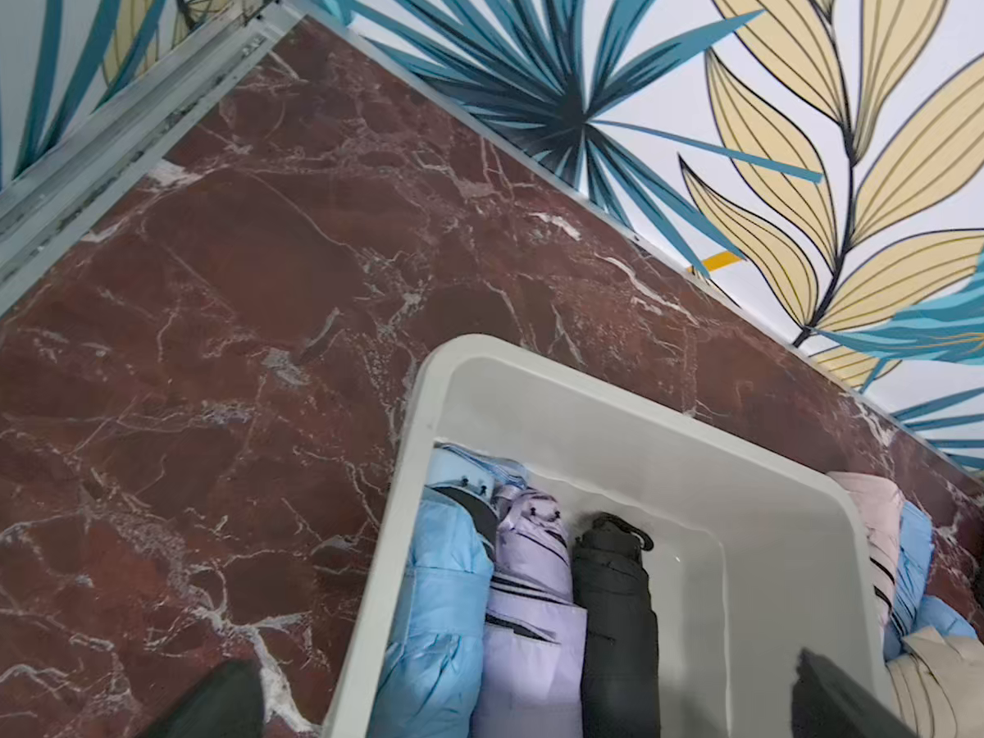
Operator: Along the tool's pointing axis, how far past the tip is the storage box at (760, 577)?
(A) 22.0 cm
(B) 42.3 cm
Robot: (A)
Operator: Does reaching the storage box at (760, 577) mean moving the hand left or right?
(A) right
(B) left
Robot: (A)
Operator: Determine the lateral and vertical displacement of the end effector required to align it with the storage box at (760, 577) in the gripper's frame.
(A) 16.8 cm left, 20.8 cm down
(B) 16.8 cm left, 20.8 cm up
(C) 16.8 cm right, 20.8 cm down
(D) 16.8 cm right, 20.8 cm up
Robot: (C)
